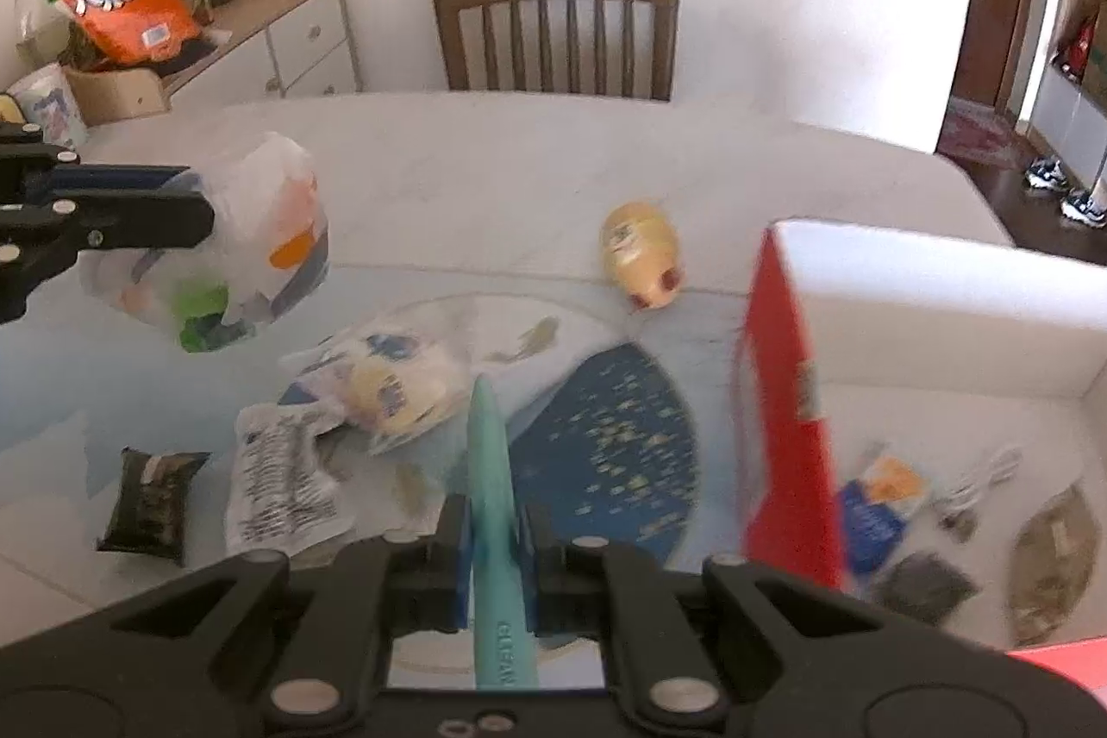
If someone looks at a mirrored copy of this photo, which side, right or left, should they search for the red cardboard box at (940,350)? Left.
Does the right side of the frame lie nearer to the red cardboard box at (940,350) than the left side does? Yes.
